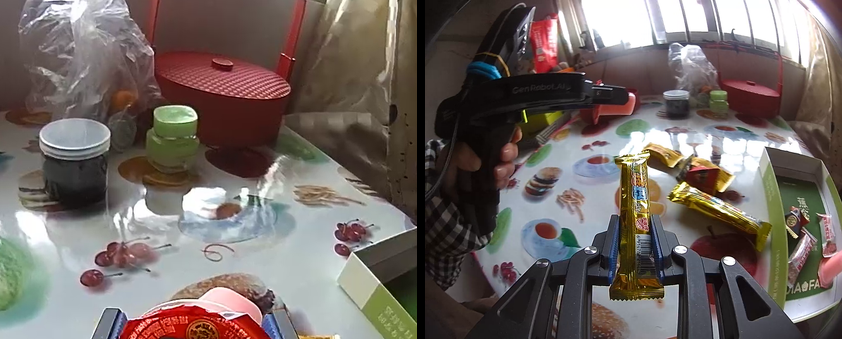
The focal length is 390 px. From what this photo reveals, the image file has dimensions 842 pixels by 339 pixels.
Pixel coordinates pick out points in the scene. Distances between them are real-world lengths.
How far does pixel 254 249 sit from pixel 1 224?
23.2cm

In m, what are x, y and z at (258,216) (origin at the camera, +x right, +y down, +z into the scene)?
(0.051, 0.047, 0.392)

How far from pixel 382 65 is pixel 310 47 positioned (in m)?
0.17

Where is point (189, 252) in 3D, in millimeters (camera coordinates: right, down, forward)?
(-17, 71, 330)

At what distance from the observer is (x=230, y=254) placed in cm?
33.6

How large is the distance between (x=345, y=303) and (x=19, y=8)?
0.55m

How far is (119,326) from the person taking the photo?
0.338 feet

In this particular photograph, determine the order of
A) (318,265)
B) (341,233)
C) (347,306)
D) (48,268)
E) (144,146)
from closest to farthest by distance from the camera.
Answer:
1. (48,268)
2. (347,306)
3. (318,265)
4. (341,233)
5. (144,146)

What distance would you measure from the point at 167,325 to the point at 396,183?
754mm

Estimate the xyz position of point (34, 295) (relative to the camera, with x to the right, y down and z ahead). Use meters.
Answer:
(-0.128, 0.090, 0.255)

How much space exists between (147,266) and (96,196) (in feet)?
0.34

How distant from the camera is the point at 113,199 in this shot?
37.2 centimetres

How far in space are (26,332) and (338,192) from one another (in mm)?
385

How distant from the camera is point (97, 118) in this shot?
16.80 inches

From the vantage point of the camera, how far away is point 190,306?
100mm

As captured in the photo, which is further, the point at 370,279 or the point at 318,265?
the point at 318,265

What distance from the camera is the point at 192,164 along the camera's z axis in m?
0.46

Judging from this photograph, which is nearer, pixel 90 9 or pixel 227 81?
pixel 90 9

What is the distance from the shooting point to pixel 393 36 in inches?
27.48

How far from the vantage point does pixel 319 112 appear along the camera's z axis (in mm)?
799

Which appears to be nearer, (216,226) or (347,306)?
(347,306)

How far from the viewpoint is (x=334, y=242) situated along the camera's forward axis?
1.245ft

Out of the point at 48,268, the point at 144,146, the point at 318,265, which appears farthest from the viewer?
the point at 144,146
